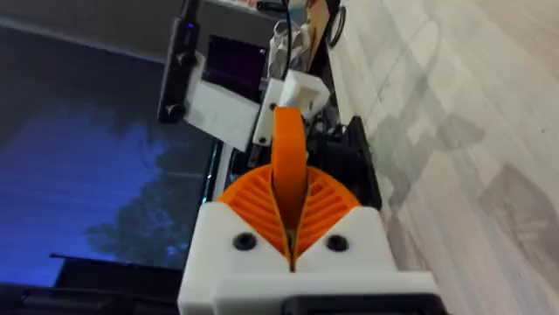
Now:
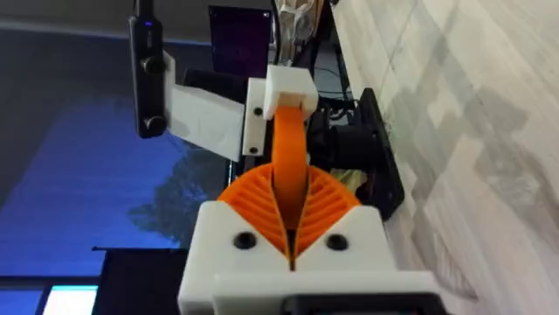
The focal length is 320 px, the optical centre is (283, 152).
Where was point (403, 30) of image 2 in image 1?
[392, 69]
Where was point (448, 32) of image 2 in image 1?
[428, 73]
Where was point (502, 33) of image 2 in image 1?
[469, 73]
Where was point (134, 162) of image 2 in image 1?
[105, 174]
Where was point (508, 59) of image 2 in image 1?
[473, 92]
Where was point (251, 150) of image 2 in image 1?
[261, 140]
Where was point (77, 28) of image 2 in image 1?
[70, 36]
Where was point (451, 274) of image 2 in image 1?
[418, 266]
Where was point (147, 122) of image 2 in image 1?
[168, 108]
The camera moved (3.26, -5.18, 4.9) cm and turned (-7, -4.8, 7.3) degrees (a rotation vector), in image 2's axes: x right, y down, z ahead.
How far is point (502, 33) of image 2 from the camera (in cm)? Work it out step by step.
Same point in image 1: (469, 73)
Lens distortion: small
With the camera's turn undone = (469, 73) rotated by (7, 4.8, -7.3) degrees = (501, -3)
Parallax in y = -3 − 33 = -36 px
Pixels from centre = -3 − 152 = -155 px
Depth = (focal length × move down − pixels from centre × move ahead) ÷ parallax = (320 × (-5.18) − (-155) × 4.9) ÷ (-36) = (-1657.6 − (-759.5)) ÷ (-36) = -898.1 ÷ (-36) = 24.9 cm
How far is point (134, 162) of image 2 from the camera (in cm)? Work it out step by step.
Same point in image 1: (105, 174)
Lens distortion: small
With the camera's turn undone = (105, 174) rotated by (7, 4.8, -7.3) degrees = (141, 155)
Parallax in x = 141 − 134 = 7 px, too small to triangulate
Estimated depth ≈ 245.1 cm
